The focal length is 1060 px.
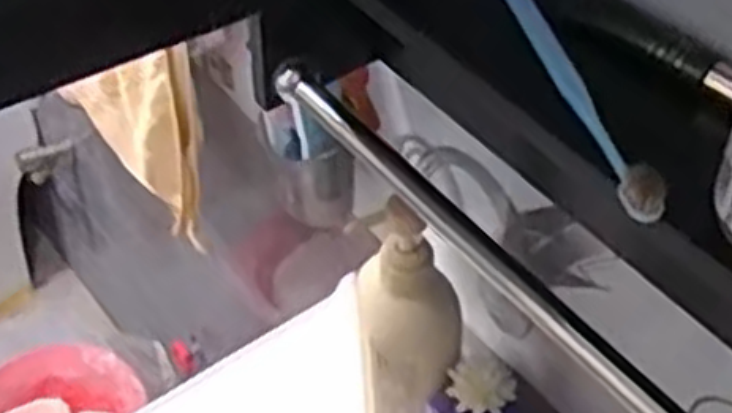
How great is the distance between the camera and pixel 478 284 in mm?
808

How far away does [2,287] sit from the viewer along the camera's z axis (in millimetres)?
1785

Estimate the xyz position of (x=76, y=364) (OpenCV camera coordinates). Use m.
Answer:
(-0.400, 0.217, 1.492)

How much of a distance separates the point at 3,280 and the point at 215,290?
1.134ft

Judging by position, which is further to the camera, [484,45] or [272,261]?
[272,261]

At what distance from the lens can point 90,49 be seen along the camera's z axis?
20.89 inches

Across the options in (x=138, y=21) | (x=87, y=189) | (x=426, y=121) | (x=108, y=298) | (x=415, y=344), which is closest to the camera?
(x=138, y=21)

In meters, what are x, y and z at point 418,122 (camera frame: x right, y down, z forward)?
(0.040, -0.064, 0.803)

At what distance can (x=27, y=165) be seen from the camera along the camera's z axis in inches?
62.82

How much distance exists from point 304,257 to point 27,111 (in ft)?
1.709

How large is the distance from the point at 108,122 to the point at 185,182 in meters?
0.118

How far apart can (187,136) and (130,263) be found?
100.8 cm

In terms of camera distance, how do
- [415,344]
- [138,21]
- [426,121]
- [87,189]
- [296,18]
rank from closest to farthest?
1. [138,21]
2. [296,18]
3. [415,344]
4. [426,121]
5. [87,189]

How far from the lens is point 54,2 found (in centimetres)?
50.0

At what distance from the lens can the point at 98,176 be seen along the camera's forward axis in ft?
5.425

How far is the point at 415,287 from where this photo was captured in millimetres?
689

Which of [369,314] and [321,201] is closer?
[369,314]

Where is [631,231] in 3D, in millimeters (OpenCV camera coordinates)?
(195, 18, 775)

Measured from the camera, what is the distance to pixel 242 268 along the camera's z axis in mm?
1781

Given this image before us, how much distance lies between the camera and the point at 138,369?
1.543m

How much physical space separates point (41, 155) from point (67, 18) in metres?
1.118

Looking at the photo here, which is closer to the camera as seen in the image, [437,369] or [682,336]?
[682,336]

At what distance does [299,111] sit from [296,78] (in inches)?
4.18
